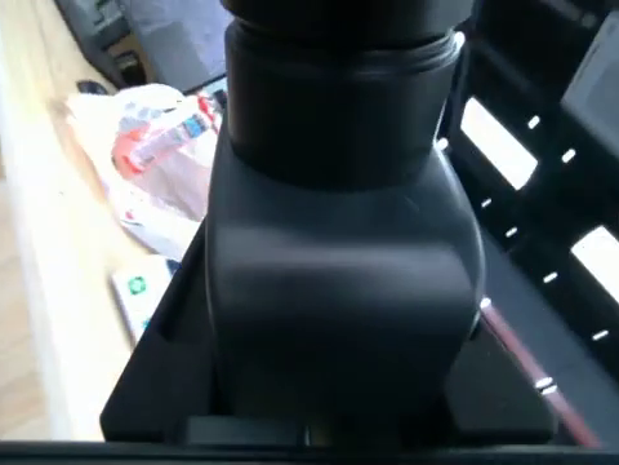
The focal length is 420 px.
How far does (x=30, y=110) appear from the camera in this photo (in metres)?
0.483

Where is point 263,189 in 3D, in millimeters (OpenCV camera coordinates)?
(-7, -7, 64)

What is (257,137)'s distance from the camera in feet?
0.203

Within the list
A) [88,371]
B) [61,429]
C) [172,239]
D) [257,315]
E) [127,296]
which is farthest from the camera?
[172,239]

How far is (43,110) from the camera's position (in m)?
0.520

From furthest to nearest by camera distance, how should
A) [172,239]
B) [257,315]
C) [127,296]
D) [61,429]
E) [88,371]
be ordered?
[172,239] > [127,296] > [88,371] > [61,429] > [257,315]

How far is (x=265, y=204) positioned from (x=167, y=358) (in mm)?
36

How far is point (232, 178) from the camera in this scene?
2.58 inches

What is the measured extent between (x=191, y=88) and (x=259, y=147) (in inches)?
37.30

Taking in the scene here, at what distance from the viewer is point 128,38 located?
1.040 metres

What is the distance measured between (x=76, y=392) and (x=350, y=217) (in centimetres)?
32.7

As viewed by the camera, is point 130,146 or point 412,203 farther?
point 130,146

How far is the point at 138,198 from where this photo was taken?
65.8 centimetres

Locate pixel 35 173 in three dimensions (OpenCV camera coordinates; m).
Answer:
(-0.287, -0.062, 0.419)

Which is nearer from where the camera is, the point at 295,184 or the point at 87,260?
the point at 295,184

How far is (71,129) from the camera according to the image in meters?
0.517

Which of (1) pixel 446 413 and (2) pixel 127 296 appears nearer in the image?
(1) pixel 446 413

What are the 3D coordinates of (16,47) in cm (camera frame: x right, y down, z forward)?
(-40.3, -25.5, 54.6)

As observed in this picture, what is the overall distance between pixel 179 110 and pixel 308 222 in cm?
64.9

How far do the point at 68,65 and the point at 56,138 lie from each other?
30.9 centimetres

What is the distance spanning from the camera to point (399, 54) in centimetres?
5.6

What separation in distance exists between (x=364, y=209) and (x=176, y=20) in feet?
3.459

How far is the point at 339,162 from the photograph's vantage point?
0.061 m
